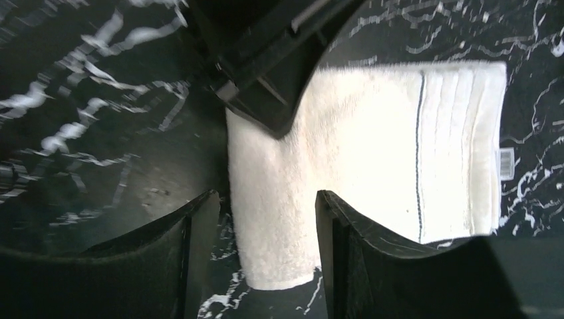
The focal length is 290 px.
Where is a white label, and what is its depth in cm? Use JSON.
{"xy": [506, 152], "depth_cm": 27.5}
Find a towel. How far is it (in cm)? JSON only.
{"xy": [390, 143], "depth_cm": 23.7}
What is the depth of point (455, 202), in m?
0.254
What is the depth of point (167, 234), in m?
0.086
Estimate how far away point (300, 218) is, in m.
0.225
